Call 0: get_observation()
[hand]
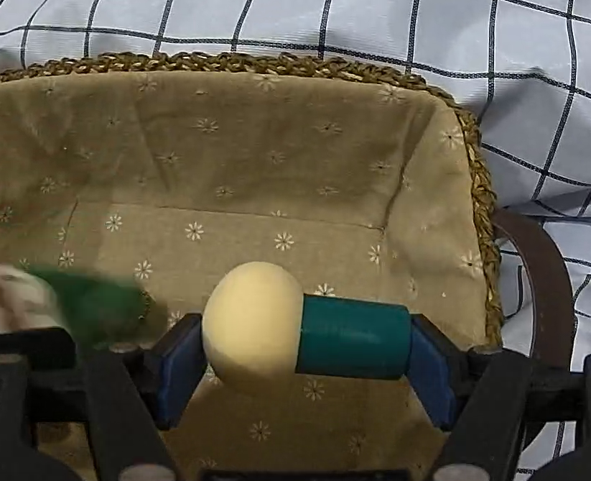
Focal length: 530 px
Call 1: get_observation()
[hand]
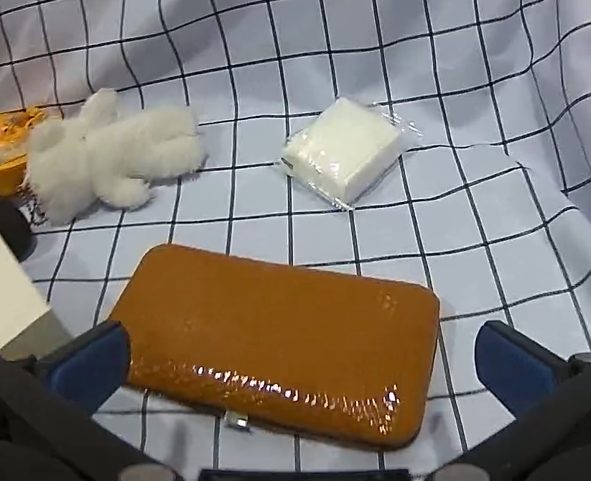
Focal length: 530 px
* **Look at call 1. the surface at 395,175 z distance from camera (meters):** 0.32
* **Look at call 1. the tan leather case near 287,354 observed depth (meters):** 0.22
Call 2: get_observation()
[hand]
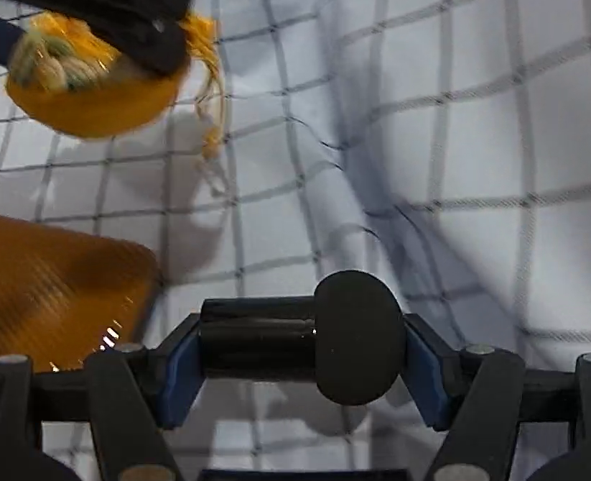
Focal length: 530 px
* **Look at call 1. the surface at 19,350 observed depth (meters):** 0.21
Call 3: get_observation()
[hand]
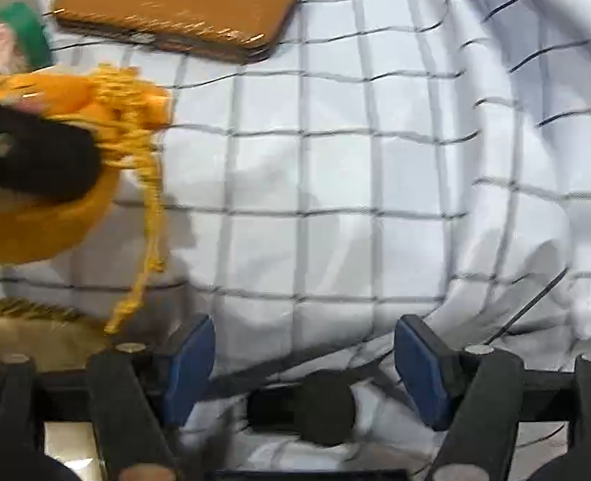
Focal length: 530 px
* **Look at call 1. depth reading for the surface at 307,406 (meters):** 0.21
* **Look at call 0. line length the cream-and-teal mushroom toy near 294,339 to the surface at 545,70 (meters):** 0.14
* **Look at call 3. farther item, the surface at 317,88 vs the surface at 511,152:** surface at 317,88
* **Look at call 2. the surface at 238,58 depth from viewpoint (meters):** 0.30
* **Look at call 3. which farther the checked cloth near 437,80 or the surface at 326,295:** checked cloth near 437,80
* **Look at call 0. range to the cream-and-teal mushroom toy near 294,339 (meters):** 0.13
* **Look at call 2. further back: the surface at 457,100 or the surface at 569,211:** surface at 457,100
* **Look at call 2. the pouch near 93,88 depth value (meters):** 0.16
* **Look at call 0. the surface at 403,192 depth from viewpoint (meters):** 0.22
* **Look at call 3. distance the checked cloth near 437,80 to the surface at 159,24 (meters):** 0.16
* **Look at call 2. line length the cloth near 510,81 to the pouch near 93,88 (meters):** 0.13
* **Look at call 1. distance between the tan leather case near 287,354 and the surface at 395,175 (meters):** 0.14
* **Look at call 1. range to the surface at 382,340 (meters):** 0.22
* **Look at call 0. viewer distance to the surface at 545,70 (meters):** 0.19
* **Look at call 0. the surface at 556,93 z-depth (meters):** 0.19
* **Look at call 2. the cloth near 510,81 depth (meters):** 0.16
